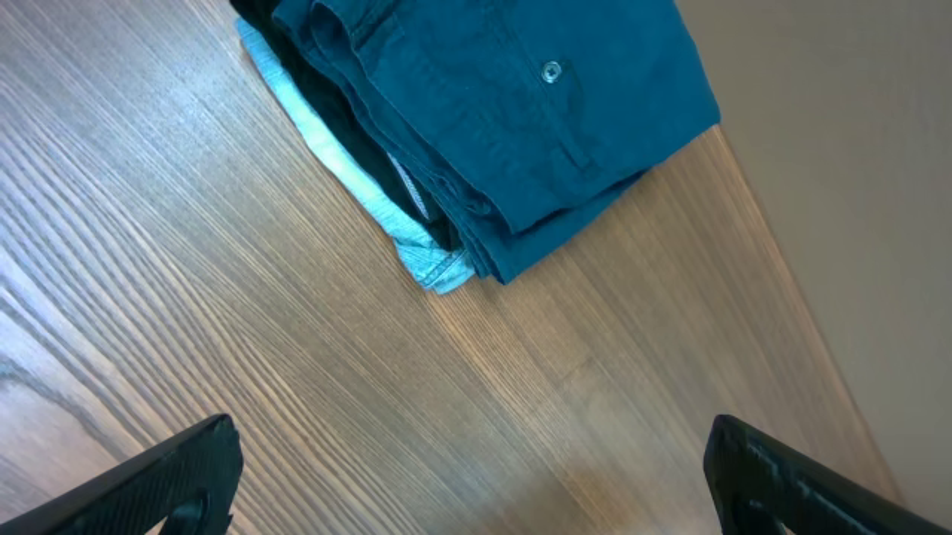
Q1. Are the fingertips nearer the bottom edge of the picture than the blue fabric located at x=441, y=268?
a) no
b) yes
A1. b) yes

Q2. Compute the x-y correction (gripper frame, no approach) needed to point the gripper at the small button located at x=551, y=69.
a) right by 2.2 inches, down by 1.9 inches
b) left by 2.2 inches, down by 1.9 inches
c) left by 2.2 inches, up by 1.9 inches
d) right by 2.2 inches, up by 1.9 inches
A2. d) right by 2.2 inches, up by 1.9 inches

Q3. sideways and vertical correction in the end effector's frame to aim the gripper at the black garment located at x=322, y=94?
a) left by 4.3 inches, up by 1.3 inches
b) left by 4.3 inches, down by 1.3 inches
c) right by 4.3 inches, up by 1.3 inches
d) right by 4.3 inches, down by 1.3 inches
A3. a) left by 4.3 inches, up by 1.3 inches

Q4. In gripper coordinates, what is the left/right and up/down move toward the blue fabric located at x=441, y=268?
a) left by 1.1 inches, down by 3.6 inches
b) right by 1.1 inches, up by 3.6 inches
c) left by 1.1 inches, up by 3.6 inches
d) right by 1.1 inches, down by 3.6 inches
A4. a) left by 1.1 inches, down by 3.6 inches

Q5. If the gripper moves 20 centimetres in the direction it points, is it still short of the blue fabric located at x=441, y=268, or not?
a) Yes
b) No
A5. a) Yes

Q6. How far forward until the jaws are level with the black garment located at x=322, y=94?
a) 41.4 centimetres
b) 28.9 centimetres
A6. b) 28.9 centimetres

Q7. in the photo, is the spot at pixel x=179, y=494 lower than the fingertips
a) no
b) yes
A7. b) yes

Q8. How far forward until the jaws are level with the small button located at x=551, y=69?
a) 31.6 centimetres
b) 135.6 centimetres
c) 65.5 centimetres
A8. a) 31.6 centimetres

